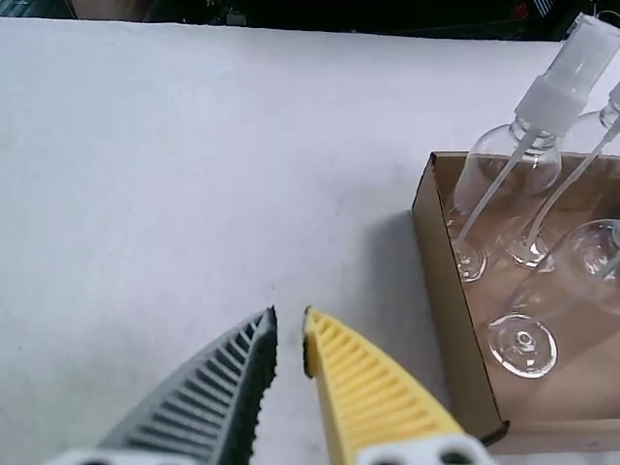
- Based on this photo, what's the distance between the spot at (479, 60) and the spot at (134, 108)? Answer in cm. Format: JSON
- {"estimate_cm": 30.9}
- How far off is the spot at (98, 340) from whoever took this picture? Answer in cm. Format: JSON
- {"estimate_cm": 23.9}
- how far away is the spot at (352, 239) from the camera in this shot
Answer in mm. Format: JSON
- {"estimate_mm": 288}
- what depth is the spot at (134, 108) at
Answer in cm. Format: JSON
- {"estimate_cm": 35.1}
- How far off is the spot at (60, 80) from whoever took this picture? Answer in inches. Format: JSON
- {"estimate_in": 14.4}
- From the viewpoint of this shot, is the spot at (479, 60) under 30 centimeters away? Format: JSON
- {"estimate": false}
